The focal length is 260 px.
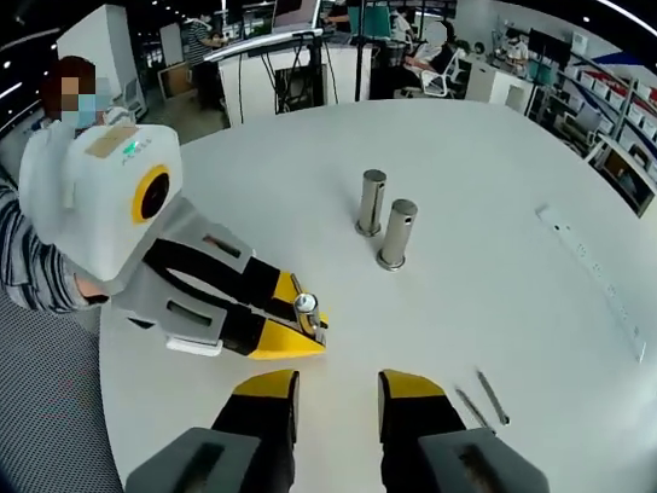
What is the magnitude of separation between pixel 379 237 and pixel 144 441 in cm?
28.7

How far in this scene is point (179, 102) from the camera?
11.334 feet

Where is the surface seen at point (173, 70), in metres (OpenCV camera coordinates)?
(-2.675, -3.125, 3.036)

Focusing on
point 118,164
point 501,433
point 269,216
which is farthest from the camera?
point 269,216

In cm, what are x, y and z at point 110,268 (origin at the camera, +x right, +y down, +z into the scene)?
(-9.4, 0.8, 8.0)

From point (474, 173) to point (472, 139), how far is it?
0.481 ft

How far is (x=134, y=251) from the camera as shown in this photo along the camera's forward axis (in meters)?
0.096

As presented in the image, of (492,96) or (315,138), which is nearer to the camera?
(315,138)

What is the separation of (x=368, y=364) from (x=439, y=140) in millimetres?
394

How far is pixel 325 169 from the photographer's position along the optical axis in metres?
0.327

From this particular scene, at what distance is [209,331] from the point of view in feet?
0.387

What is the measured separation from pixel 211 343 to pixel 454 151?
0.430m

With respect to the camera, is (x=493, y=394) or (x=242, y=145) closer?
(x=493, y=394)

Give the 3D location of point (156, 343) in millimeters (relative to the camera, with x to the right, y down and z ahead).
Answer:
(-151, 83, 174)

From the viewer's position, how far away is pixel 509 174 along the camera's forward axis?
1.112 feet

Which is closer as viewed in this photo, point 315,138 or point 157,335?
point 157,335

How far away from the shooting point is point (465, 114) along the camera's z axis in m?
0.522

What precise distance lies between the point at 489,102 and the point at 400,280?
3.330m

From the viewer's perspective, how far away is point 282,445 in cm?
6.0

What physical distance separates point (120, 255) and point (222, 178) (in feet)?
0.879

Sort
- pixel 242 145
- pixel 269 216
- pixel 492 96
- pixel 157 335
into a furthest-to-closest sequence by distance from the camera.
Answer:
pixel 492 96, pixel 242 145, pixel 269 216, pixel 157 335

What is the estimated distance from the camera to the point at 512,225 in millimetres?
260

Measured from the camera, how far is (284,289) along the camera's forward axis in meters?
0.157
